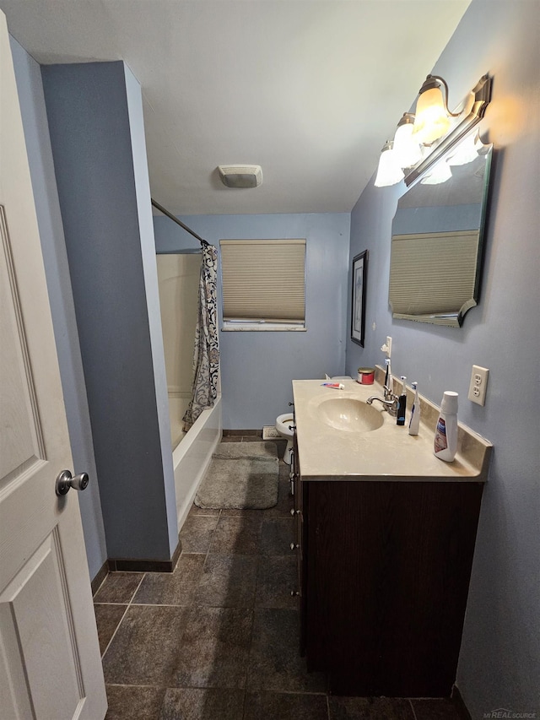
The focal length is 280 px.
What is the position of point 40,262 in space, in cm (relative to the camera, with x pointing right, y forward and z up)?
(-59, 72, 25)

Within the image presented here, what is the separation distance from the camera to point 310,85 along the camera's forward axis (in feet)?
3.87

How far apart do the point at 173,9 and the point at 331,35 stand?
1.72ft

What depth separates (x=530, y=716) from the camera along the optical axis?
679 millimetres

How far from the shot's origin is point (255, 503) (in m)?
2.03

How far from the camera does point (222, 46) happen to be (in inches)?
39.7

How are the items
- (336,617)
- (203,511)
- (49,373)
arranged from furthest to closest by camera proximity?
(203,511)
(336,617)
(49,373)

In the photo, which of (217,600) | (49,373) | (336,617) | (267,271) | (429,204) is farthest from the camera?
(267,271)

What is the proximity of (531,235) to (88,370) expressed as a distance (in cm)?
168

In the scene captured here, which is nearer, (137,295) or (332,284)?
(137,295)

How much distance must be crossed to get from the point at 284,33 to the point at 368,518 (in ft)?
5.42

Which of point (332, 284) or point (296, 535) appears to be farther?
point (332, 284)

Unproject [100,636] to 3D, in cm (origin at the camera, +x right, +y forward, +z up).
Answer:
(-75, 123, -122)

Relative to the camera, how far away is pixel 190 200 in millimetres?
2367

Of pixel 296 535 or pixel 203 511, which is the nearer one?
pixel 296 535

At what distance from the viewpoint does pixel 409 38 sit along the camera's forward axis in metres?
0.98

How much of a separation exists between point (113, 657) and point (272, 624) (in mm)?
661

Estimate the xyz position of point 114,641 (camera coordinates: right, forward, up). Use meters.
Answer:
(-0.67, 1.20, -1.21)

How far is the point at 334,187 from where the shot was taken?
2.15 m

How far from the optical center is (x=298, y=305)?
287cm

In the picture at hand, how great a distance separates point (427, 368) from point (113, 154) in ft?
5.24

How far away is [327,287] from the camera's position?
2.81 metres

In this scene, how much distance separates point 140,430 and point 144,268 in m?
0.77
